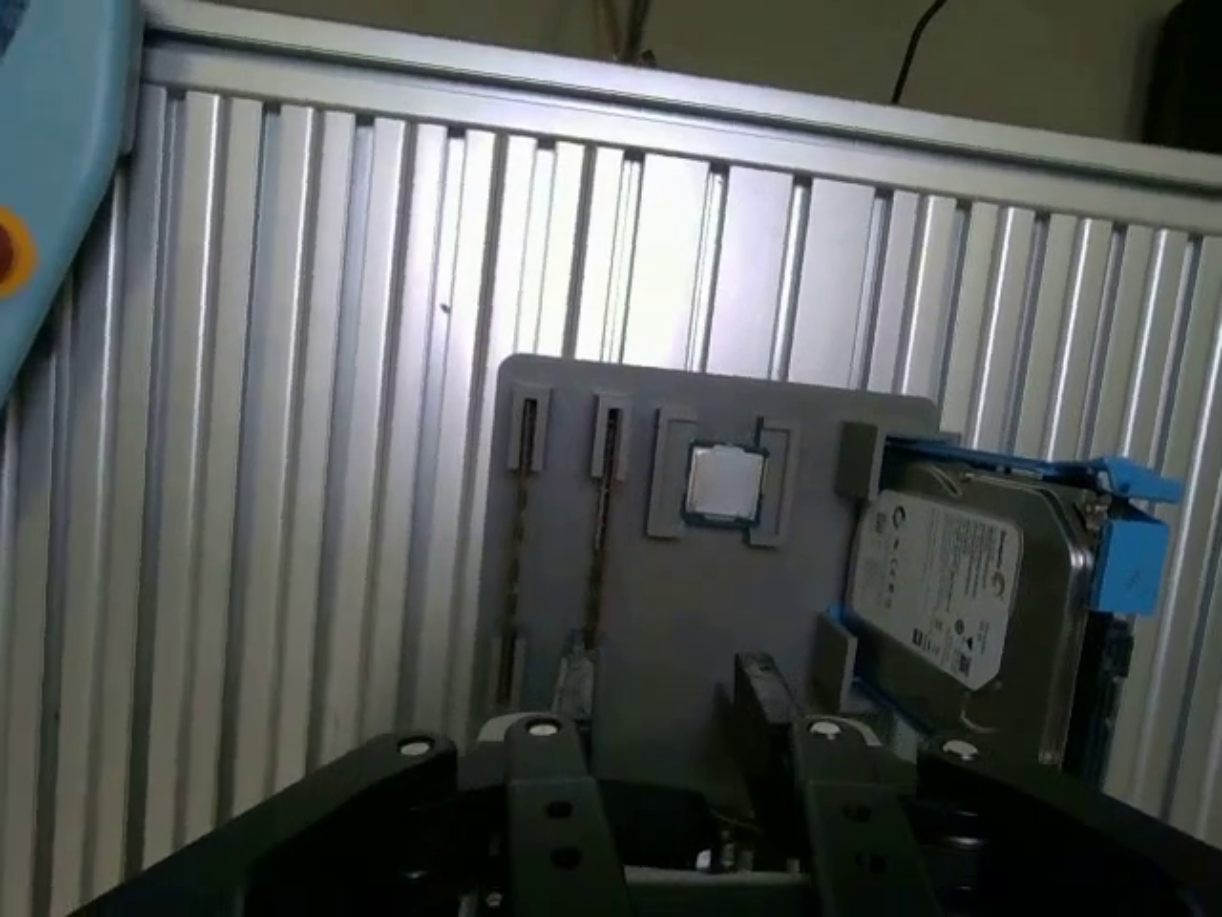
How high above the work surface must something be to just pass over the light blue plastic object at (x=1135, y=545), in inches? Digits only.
6.4
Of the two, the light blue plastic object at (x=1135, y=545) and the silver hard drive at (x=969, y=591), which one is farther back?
silver hard drive
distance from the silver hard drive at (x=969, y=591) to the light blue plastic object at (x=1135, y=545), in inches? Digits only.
2.4
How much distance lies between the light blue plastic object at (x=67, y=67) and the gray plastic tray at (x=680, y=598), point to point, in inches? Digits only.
13.0
